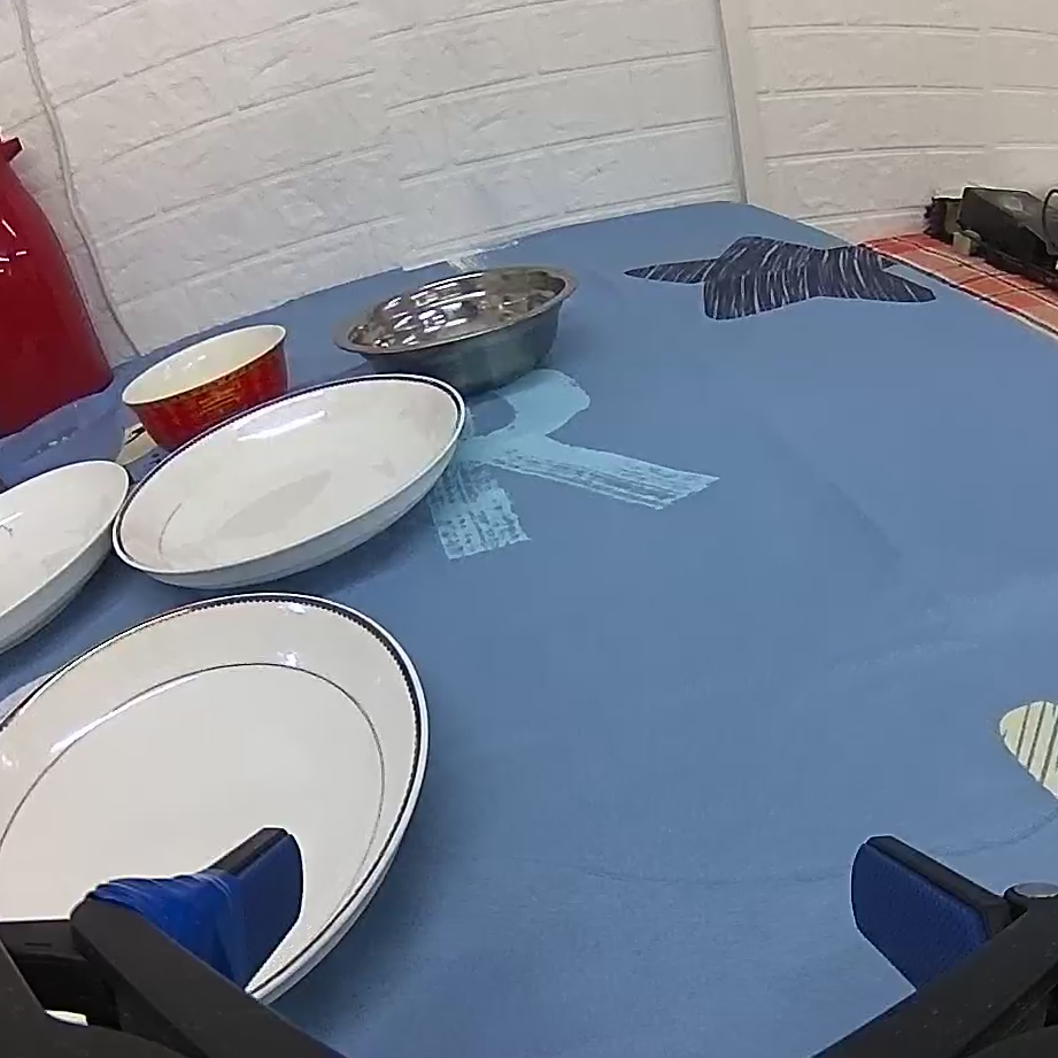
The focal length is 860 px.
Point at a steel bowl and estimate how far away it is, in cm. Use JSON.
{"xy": [494, 345], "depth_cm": 44.2}
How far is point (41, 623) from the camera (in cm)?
35.2
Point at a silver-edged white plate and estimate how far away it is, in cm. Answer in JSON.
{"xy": [226, 718], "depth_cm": 27.0}
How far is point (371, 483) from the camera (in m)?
0.39
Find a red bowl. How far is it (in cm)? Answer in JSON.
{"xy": [232, 381], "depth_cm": 44.1}
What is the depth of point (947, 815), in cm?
20.8
